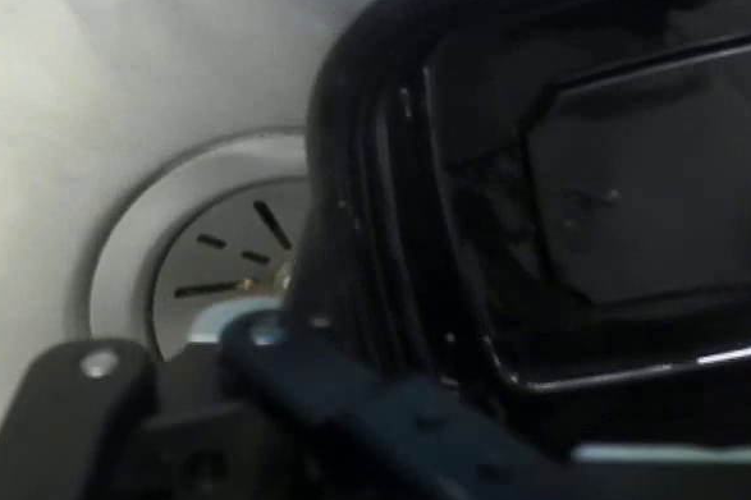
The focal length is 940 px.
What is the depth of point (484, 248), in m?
0.228
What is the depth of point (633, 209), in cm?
22.7
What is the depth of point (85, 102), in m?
0.217
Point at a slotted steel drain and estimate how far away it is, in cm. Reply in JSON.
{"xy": [196, 256], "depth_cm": 23.4}
